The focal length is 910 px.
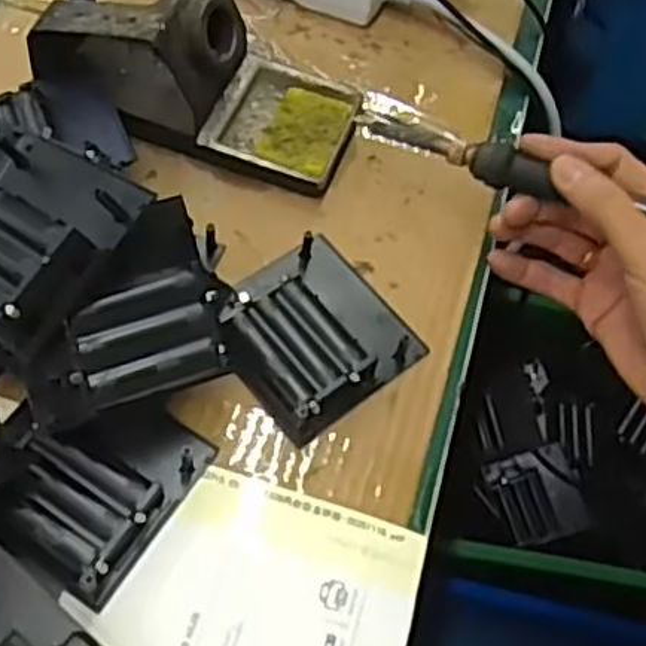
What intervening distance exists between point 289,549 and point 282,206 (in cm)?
17.1

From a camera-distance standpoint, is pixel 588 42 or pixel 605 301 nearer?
pixel 605 301

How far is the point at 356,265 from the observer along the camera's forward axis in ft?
1.469

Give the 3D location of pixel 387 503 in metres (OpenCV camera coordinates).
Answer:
(0.027, 0.075, 0.392)

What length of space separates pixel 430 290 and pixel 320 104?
120 mm

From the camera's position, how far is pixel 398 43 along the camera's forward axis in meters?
0.528

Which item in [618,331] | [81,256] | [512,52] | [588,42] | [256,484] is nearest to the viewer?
[81,256]

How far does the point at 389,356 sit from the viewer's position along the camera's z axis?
0.420 meters

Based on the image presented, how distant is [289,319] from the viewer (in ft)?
1.354

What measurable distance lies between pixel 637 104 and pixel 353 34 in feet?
2.285

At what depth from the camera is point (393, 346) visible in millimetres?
421

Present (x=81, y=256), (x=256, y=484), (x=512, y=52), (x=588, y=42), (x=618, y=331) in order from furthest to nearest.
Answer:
(x=588, y=42), (x=512, y=52), (x=618, y=331), (x=256, y=484), (x=81, y=256)

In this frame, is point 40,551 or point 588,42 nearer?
point 40,551

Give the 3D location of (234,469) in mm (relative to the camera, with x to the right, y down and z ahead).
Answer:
(-37, 61, 393)

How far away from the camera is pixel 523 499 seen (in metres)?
0.867

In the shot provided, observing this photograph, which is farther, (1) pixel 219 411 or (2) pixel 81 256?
(1) pixel 219 411

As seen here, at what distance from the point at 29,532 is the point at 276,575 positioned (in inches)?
3.78

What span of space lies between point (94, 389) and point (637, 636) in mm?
836

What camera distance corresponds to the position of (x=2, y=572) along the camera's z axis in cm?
34.6

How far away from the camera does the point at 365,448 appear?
1.312 ft

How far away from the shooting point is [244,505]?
385 mm

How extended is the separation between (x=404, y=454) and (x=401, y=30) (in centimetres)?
26.5

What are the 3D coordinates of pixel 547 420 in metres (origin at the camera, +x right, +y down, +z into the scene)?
(0.216, 0.092, 0.893)
